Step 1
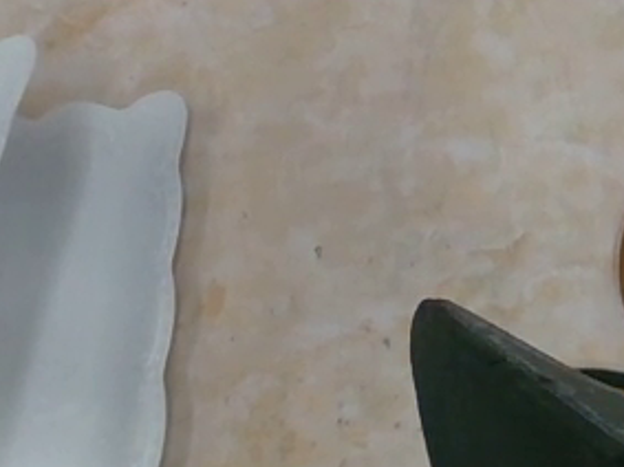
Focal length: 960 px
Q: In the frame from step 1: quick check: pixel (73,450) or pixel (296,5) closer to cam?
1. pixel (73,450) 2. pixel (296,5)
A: 1
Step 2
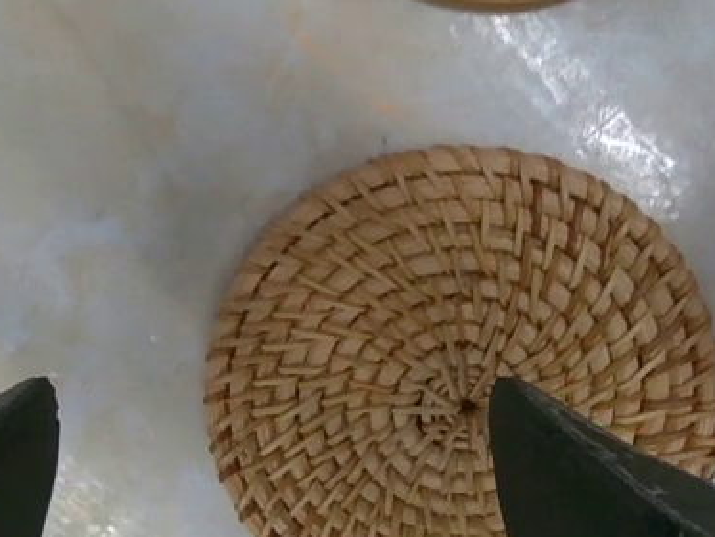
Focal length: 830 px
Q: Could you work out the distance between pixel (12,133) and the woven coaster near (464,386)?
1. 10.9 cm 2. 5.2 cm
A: 1
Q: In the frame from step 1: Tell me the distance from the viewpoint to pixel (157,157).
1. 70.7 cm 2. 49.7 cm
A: 2
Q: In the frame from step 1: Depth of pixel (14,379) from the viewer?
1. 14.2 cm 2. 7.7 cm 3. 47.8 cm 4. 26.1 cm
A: 3
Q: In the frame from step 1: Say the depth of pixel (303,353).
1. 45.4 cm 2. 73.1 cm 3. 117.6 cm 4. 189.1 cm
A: 1
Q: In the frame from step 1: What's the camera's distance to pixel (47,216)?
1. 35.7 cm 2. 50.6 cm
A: 2
